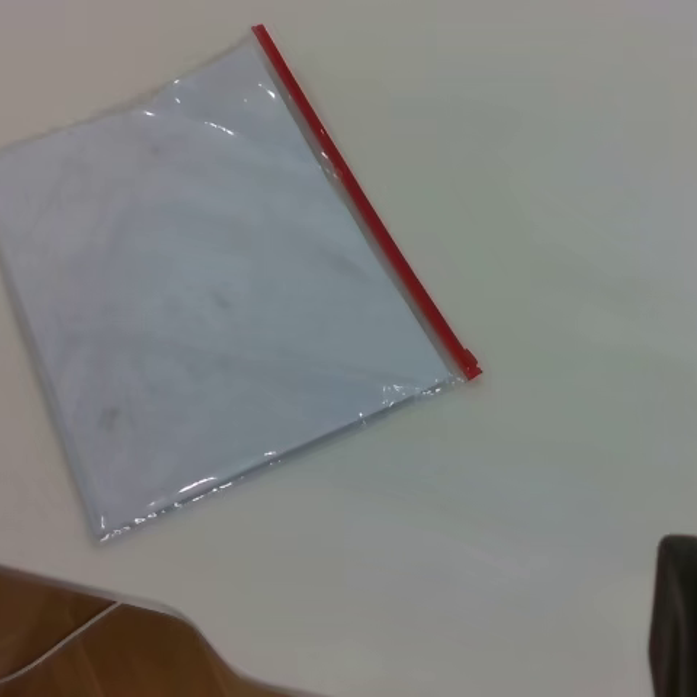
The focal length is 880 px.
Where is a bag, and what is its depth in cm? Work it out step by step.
Location: (205, 291)
Endpoints: (30, 351), (368, 200)
Size in pixels = √((368 − 30)² + (351 − 200)²) = 370 px
Real size ≈ 23.2 cm
Depth = focal length × real size ÷ size in pixels = 880 × 23.2 ÷ 370 = 55.2 cm
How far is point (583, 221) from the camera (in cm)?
59.2
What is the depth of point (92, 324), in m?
0.548
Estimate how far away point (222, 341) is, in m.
0.544
